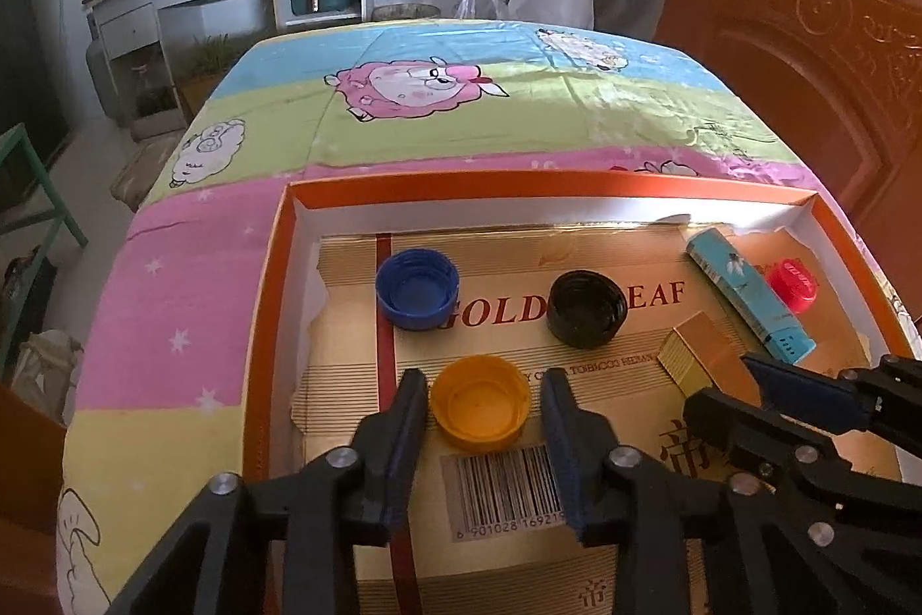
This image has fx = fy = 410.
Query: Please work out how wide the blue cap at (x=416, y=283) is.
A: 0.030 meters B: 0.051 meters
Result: A
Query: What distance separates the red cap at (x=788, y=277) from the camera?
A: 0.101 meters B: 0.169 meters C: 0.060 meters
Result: B
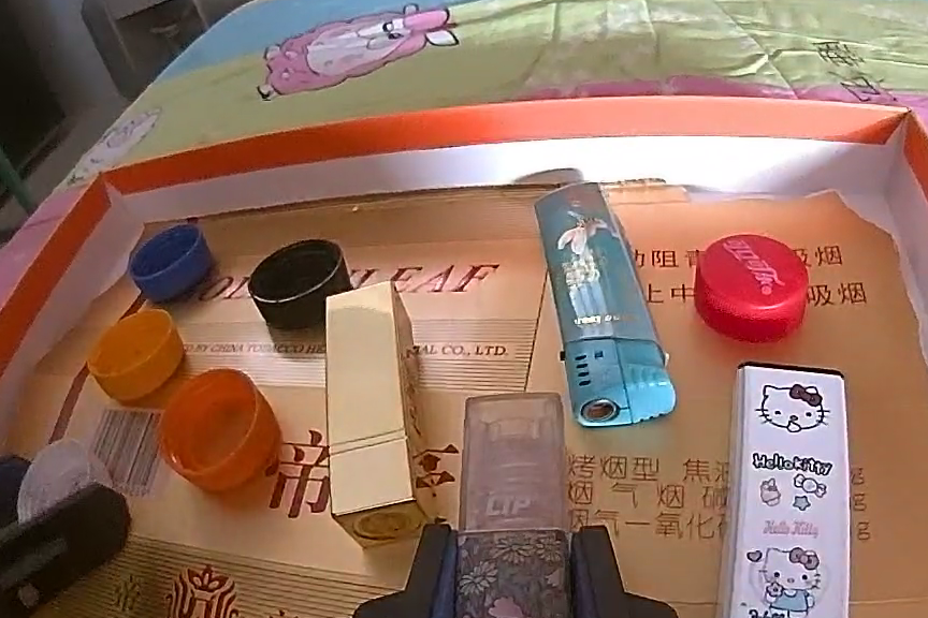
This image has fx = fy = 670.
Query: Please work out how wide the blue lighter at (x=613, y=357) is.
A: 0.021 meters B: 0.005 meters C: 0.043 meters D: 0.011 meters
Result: A
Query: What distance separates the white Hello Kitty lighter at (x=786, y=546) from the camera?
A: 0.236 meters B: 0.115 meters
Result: B
